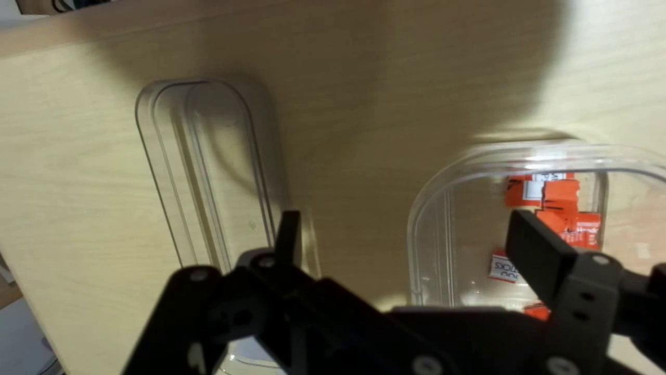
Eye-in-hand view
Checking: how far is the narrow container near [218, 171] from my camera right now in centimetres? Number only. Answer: 31.9
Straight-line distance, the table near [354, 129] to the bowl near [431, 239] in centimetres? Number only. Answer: 10.1
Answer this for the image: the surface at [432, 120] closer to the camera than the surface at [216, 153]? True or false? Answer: true
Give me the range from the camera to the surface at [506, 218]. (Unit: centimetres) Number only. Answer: 26.5
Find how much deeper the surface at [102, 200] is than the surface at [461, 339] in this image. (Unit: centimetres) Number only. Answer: 28.0
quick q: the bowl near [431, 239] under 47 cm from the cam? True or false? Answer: true
